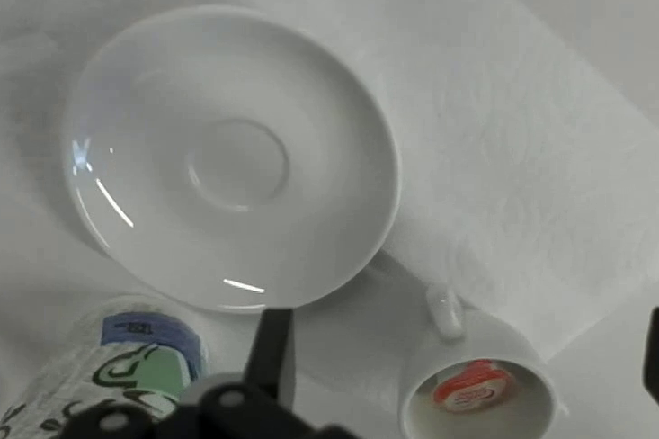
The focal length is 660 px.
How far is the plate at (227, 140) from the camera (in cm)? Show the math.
Actual span ≈ 12.4 cm
Edges: (76, 85), (384, 239)
Span in pixels = √((384 - 76)² + (239 - 85)²) = 344 px
Distance from the camera = focal length × actual span / span in pixels = 660 × 12.4 / 344 = 23.8 cm
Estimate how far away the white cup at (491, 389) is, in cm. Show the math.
Actual span ≈ 6.0 cm
Edges: (407, 362), (555, 411)
Span in pixels = √((555 - 407)² + (411 - 362)²) = 156 px
Distance from the camera = focal length × actual span / span in pixels = 660 × 6.0 / 156 = 25.4 cm
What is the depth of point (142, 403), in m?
0.24
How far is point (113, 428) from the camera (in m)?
0.10
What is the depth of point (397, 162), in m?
0.25
